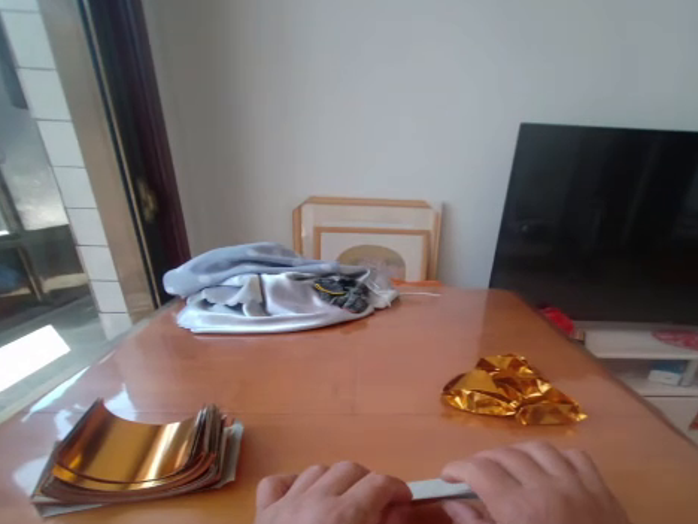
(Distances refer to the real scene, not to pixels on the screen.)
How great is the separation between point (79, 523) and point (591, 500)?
0.423 metres

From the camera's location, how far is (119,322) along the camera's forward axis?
166.2cm

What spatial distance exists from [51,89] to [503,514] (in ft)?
5.108

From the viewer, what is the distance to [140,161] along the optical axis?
4.640 feet

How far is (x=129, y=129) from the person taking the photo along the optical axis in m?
1.382

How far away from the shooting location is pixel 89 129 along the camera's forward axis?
1373 mm

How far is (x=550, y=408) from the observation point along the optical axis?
505 mm

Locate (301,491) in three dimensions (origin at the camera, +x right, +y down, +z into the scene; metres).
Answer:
(-0.031, 0.190, 0.265)

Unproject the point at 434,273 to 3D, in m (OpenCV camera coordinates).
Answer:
(0.306, 0.065, 1.673)

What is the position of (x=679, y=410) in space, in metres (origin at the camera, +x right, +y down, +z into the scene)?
(1.105, 0.639, 1.379)

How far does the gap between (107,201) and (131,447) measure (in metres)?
1.200

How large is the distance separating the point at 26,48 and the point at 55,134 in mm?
218

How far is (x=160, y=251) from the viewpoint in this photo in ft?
4.869

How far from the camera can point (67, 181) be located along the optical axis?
149.4 centimetres

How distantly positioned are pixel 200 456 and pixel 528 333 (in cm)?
67.3

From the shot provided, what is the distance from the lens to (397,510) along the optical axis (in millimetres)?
270

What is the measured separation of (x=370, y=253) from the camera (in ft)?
5.495
